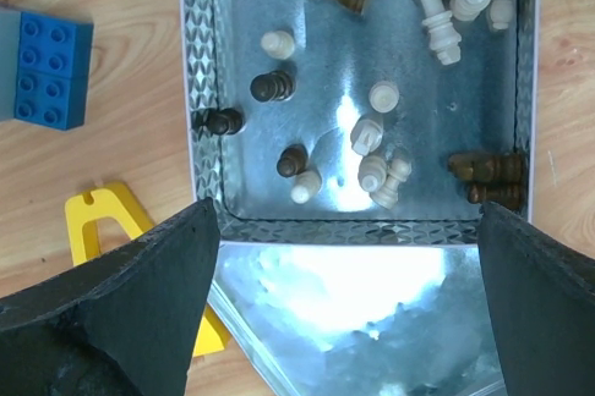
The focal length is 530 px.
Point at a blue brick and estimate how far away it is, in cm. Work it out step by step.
Pixel: (49, 95)
Endpoints: (47, 126), (53, 75)
Size in pixels = √((53 − 47)² + (126 − 75)²) = 51 px
Real size ≈ 3.1 cm
Distance from the camera = focal length × real size ÷ size in pixels = 530 × 3.1 ÷ 51 = 32.2 cm
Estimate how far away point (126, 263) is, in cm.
9.6
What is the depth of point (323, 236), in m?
0.288
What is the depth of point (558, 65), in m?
0.301
